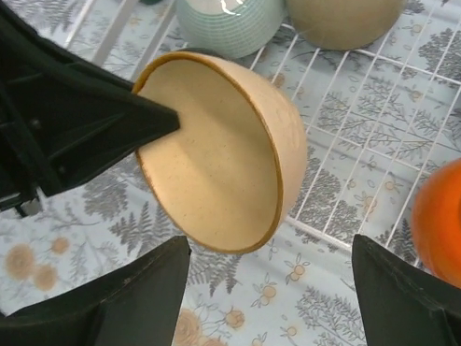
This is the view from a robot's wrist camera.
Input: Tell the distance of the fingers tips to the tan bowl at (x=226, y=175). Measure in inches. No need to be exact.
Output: 4
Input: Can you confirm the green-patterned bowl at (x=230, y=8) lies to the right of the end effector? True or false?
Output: false
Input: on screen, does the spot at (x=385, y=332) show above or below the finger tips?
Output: below
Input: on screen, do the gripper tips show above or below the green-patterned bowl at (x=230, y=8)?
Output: below
